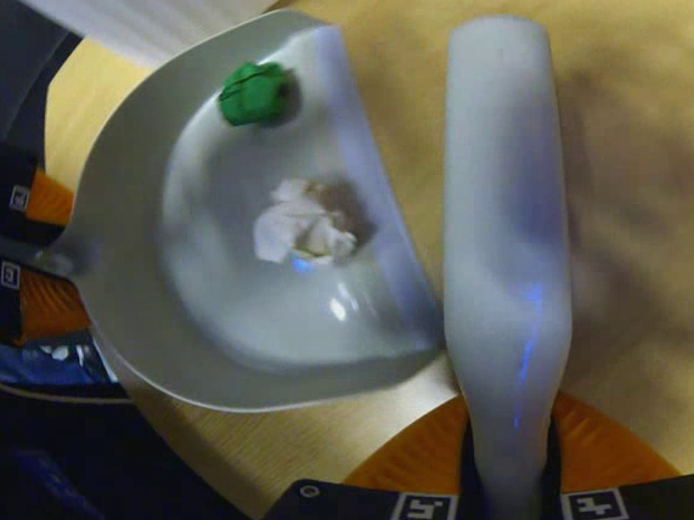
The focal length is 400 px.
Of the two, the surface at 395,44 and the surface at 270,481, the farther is the surface at 270,481.
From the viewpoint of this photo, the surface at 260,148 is 7.7 inches away.
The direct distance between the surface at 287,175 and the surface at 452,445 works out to 5.9 inches.
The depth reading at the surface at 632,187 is 4.8 inches.
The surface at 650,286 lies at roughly 4.7 inches from the camera.
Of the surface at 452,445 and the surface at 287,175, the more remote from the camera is the surface at 287,175.
